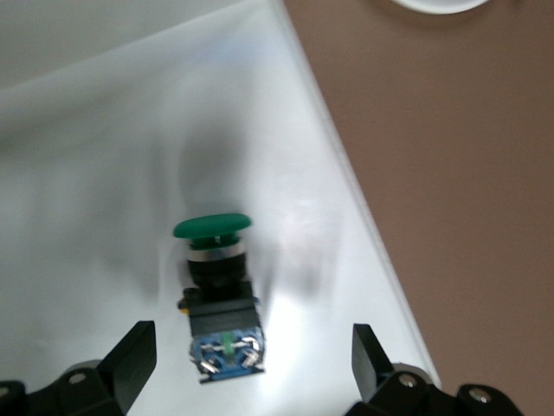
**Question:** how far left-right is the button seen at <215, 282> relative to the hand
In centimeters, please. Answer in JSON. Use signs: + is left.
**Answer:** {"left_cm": 2}

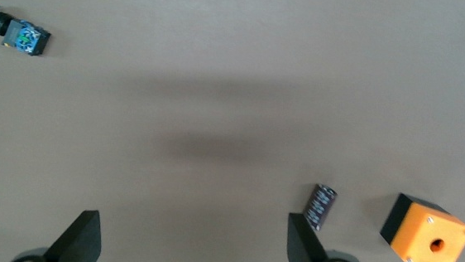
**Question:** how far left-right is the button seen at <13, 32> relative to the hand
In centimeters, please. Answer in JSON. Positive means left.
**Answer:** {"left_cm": 24}

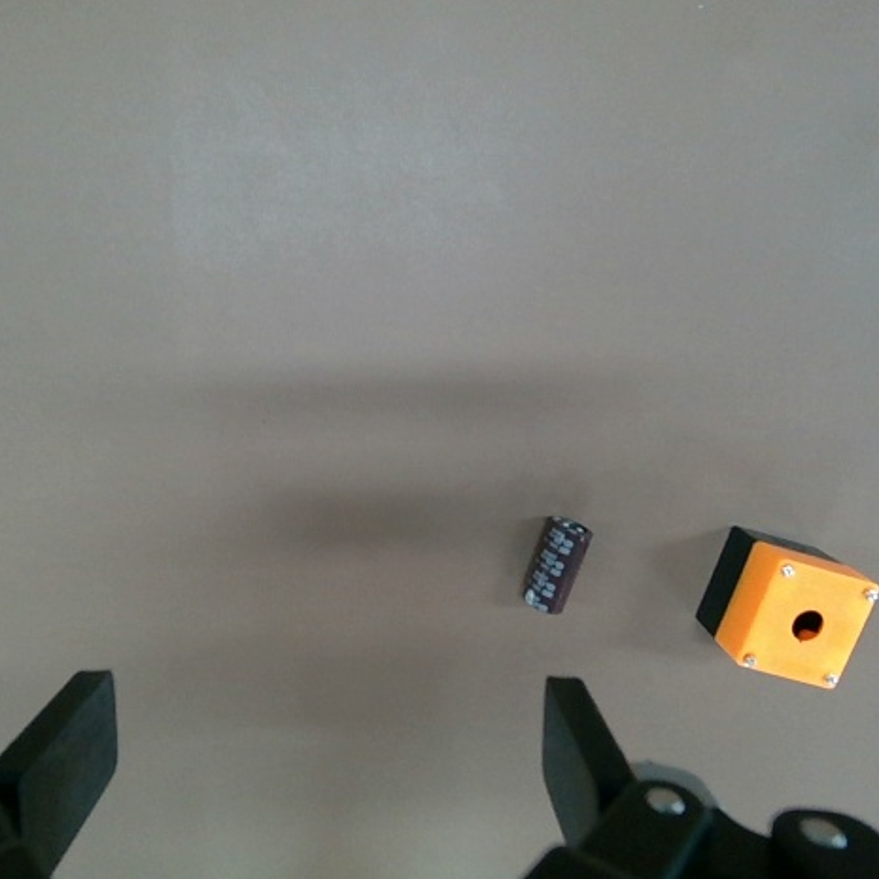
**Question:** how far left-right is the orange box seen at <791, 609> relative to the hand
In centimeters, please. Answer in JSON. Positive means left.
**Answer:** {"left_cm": -27}

